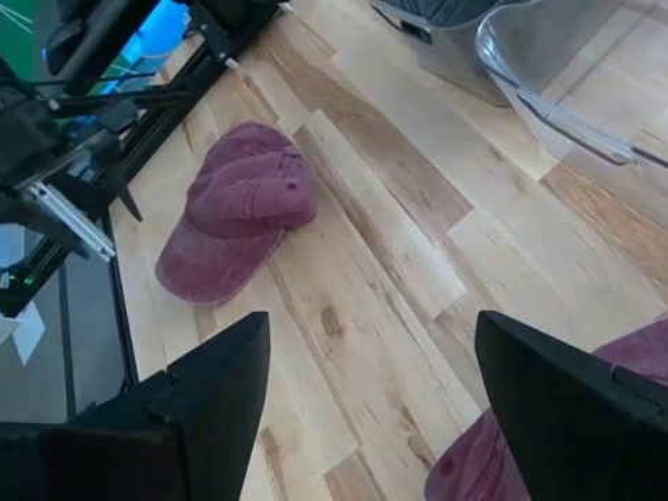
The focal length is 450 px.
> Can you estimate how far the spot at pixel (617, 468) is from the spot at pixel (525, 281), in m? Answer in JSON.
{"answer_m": 0.267}
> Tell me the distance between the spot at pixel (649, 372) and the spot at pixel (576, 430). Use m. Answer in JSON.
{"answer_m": 0.143}
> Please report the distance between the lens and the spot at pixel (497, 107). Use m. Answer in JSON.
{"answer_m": 0.371}
